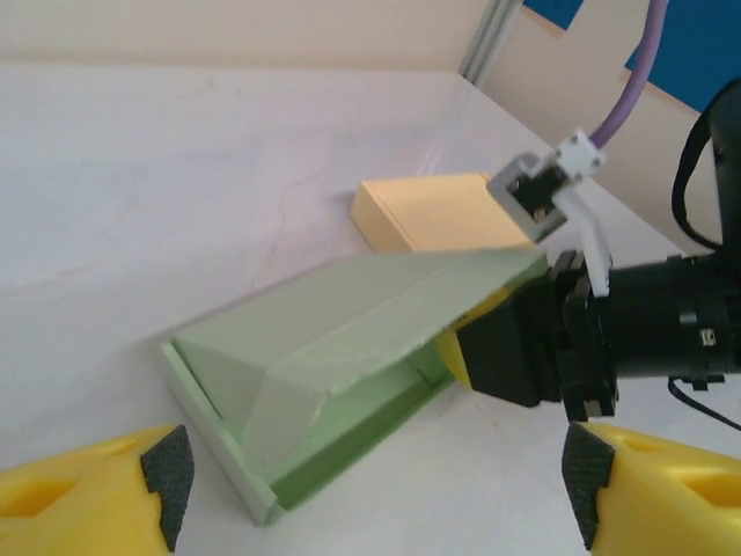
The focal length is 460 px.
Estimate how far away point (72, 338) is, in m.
0.269
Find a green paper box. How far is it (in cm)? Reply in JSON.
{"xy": [292, 381], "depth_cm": 15.8}
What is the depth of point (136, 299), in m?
0.300
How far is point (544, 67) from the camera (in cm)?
74.9
